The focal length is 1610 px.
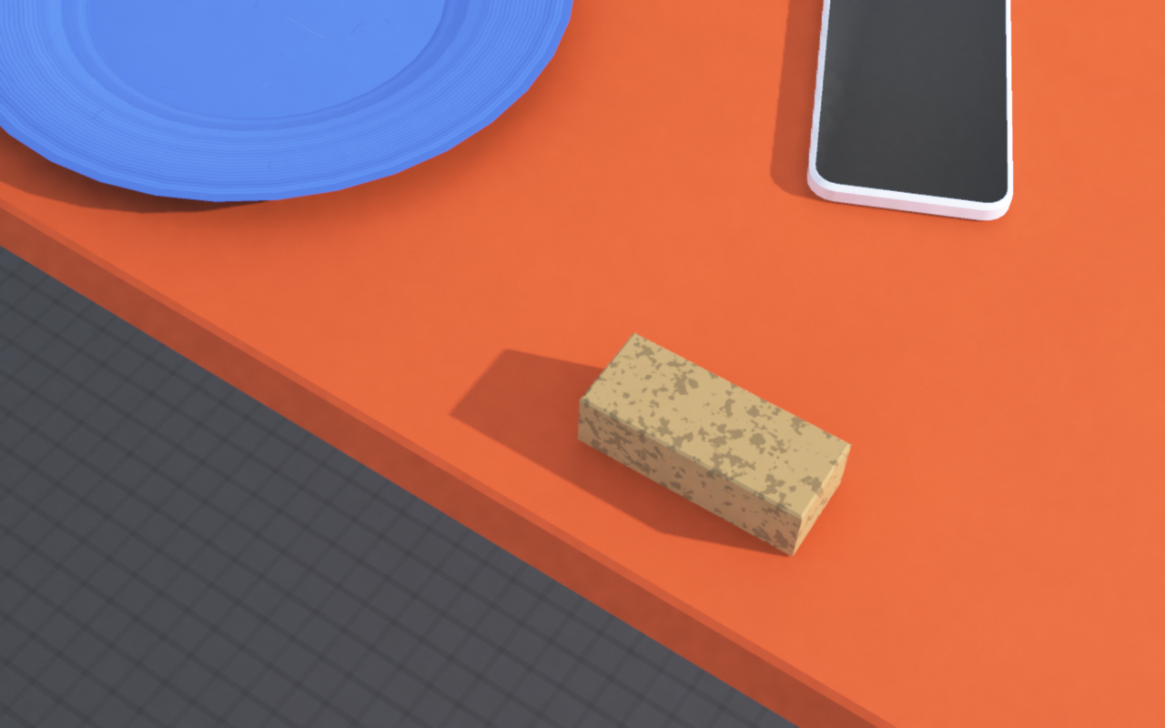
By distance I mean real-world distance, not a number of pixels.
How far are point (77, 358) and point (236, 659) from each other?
1.289ft

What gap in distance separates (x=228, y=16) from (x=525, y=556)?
0.796 ft

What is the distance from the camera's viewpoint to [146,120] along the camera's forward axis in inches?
21.91

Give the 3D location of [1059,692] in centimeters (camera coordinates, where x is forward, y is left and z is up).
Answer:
(44.6, -13.3, -9.1)

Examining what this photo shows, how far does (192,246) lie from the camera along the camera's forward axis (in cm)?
53.5

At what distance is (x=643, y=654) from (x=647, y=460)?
101.4cm

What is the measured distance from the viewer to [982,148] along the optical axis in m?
0.560

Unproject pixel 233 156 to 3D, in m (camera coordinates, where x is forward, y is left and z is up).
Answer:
(0.545, 0.118, 0.071)

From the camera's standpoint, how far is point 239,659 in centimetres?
144.9

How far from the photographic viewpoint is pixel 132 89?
1.875 feet

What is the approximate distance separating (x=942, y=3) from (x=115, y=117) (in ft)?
1.004

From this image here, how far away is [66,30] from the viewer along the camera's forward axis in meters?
0.586

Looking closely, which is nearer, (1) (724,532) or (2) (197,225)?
(1) (724,532)

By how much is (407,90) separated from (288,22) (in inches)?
2.42

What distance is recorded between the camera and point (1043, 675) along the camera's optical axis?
0.449 m

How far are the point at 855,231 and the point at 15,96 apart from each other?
293 millimetres

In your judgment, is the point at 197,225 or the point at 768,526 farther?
the point at 197,225

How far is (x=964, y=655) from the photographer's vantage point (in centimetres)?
45.2

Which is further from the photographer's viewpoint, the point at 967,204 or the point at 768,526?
the point at 967,204

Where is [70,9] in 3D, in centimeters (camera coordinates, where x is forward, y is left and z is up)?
(59.4, 18.9, 13.1)

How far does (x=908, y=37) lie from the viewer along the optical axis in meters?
0.594
